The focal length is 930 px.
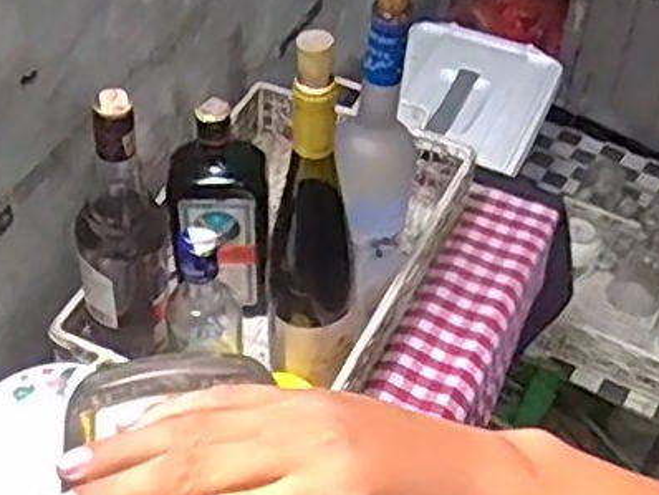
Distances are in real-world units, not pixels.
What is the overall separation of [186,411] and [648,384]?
3.686ft

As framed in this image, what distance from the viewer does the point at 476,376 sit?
35.44 inches

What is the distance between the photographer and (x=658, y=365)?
4.311 ft

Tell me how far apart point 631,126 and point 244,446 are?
5.233ft

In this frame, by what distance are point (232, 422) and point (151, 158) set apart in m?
0.649

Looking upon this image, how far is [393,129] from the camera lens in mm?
762

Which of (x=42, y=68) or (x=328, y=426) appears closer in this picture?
(x=328, y=426)

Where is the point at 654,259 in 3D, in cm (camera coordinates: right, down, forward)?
(47.3, 1.9, 143.5)

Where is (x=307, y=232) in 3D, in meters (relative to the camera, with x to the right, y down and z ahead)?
(-0.019, -0.011, 0.749)

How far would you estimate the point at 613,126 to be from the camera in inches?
70.20

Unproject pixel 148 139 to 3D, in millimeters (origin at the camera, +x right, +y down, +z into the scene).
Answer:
(-181, -107, 925)

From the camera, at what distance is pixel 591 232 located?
1.510 m

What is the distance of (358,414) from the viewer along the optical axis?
324 mm

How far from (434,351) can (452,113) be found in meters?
0.675

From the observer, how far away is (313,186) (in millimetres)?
723

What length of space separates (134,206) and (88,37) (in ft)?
0.487

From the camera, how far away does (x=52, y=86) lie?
722 millimetres

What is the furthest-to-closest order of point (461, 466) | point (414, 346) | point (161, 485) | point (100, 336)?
1. point (414, 346)
2. point (100, 336)
3. point (461, 466)
4. point (161, 485)

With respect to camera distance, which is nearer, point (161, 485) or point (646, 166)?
point (161, 485)

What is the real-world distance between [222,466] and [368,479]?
47 millimetres

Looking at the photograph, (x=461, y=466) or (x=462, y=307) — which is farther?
(x=462, y=307)

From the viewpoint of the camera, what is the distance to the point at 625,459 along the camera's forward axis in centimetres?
172.9

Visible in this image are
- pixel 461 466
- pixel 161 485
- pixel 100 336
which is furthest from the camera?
pixel 100 336
